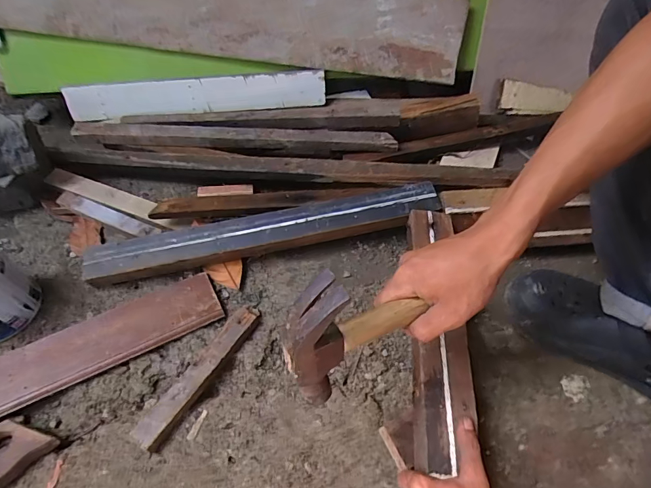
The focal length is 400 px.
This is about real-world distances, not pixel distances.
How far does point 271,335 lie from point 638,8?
55.9 cm

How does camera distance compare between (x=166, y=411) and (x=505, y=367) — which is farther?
(x=505, y=367)

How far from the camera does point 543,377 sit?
0.541 m

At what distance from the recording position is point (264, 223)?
61.4 cm

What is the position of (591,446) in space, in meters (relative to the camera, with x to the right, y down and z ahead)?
(0.330, 0.251, 0.491)

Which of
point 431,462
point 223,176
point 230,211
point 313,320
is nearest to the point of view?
point 313,320

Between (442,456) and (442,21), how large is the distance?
782 millimetres

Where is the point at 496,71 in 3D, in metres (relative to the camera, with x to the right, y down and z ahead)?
(0.349, -0.353, 0.804)

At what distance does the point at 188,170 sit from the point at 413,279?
1.646 feet

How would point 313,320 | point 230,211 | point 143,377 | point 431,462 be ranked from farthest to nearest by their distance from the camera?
point 230,211
point 143,377
point 431,462
point 313,320

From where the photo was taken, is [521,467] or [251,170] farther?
[251,170]

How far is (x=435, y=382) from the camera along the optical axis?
0.453 metres

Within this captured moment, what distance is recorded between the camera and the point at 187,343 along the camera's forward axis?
0.568 metres

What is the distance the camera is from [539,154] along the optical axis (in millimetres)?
333

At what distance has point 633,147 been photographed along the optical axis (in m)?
0.310

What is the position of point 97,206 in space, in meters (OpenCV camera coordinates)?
(-0.385, -0.064, 0.671)

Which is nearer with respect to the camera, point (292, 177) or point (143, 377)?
point (143, 377)

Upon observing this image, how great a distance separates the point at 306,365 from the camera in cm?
31.7

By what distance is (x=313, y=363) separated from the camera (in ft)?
1.046

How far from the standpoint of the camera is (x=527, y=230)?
0.321 meters

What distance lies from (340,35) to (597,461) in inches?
31.35

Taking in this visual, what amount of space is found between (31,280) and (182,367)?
0.933 feet

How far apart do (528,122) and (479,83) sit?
0.128m
